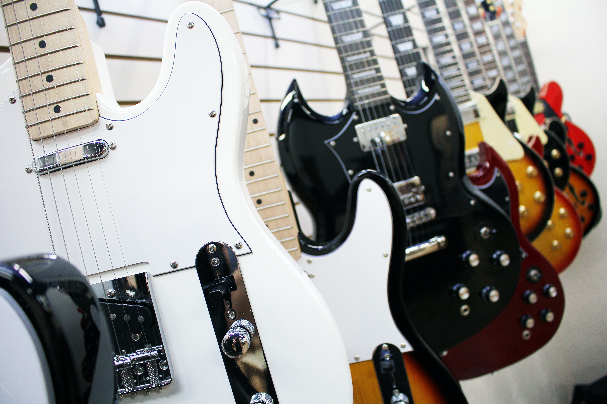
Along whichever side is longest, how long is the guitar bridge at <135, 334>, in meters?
0.084 meters.
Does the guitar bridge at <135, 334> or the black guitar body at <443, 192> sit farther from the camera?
The black guitar body.
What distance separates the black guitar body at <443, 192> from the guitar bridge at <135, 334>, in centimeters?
34.5 centimeters.
